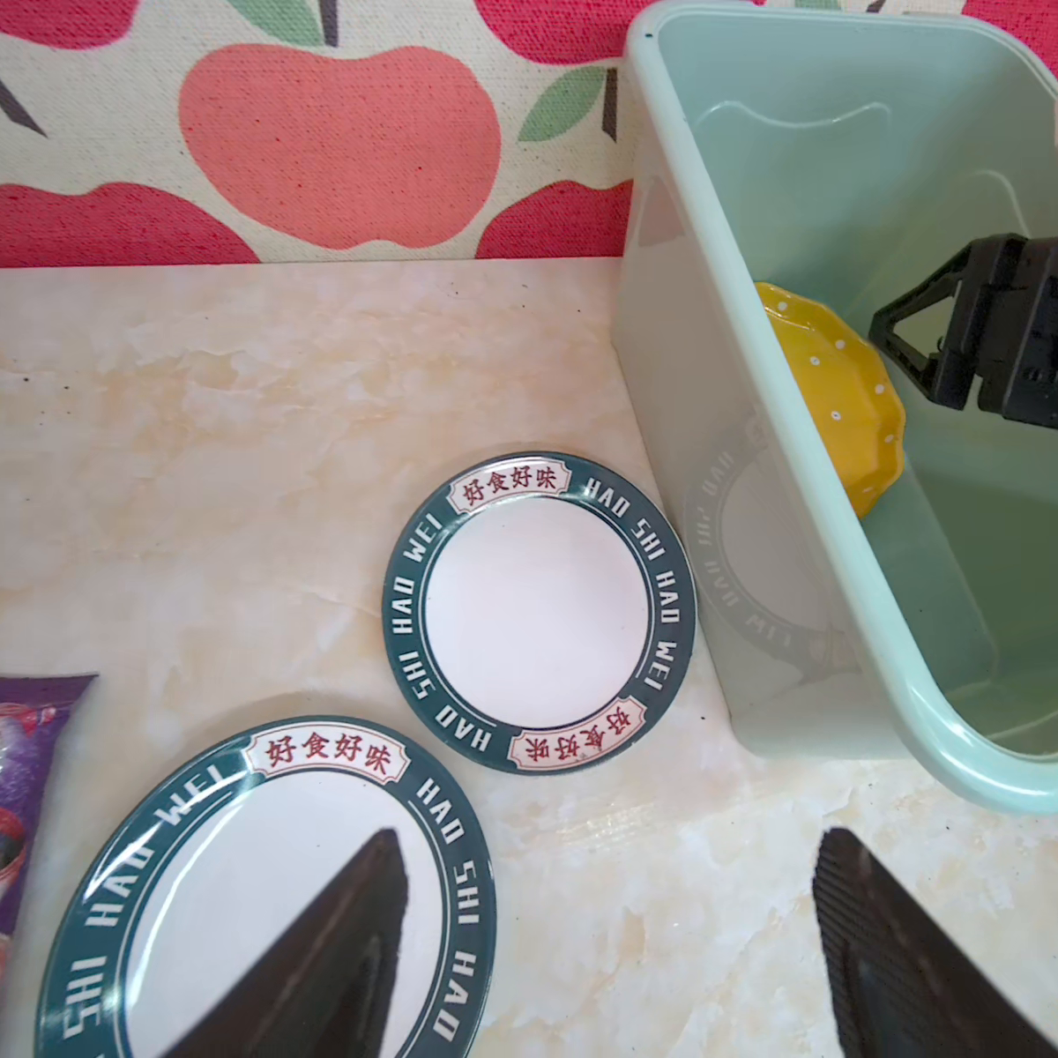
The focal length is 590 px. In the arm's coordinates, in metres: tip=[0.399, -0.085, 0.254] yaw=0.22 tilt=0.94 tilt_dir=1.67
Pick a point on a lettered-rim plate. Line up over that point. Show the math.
Lettered-rim plate: at (529, 751)
Spot straight below the gripper: (535, 843)
Gap right in the image ≈ -0.005 m
Gap up in the image ≈ 0.041 m
Image right, in the arm's axes = (cos(yaw), sin(yaw)) = (cos(0.22), sin(0.22)) = (0.976, 0.218)
Image up, in the arm's axes = (-sin(yaw), cos(yaw)) = (-0.218, 0.976)
Move = gap right × image right + gap up × image up = -0.005 × (0.976, 0.218) + 0.041 × (-0.218, 0.976) = (-0.014, 0.039) m
Target = tip + move = (0.399, -0.085) + (-0.014, 0.039) = (0.385, -0.046) m
Length of the move = √((-0.014)² + 0.039²) = 0.041 m
Lined up already (within 0.02 m)? 0.041 ≥ 0.02, so no
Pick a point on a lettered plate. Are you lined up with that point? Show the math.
Lettered plate: at (540, 600)
Spot straight below the gripper: (535, 843)
Gap right in the image ≈ -0.002 m
Gap up in the image ≈ 0.123 m
Image right, in the arm's axes = (cos(yaw), sin(yaw)) = (cos(0.22), sin(0.22)) = (0.976, 0.218)
Image up, in the arm's axes = (-sin(yaw), cos(yaw)) = (-0.218, 0.976)
Move = gap right × image right + gap up × image up = -0.002 × (0.976, 0.218) + 0.123 × (-0.218, 0.976) = (-0.029, 0.120) m
Target = tip + move = (0.399, -0.085) + (-0.029, 0.120) = (0.370, 0.035) m
Length of the move = √((-0.029)² + 0.120²) = 0.123 m
Lined up (within 0.02 m)? 0.123 ≥ 0.02, so no
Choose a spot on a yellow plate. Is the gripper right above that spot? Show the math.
Yellow plate: at (840, 376)
Spot straight below the gripper: (535, 843)
Gap right in the image ≈ 0.222 m
Gap up in the image ≈ 0.301 m
Image right, in the arm's axes = (cos(yaw), sin(yaw)) = (cos(0.22), sin(0.22)) = (0.976, 0.218)
Image up, in the arm's axes = (-sin(yaw), cos(yaw)) = (-0.218, 0.976)
Move = gap right × image right + gap up × image up = 0.222 × (0.976, 0.218) + 0.301 × (-0.218, 0.976) = (0.151, 0.342) m
Target = tip + move = (0.399, -0.085) + (0.151, 0.342) = (0.550, 0.257) m
Length of the move = √(0.151² + 0.342²) = 0.374 m
Lined up (within 0.02 m)? 0.374 ≥ 0.02, so no
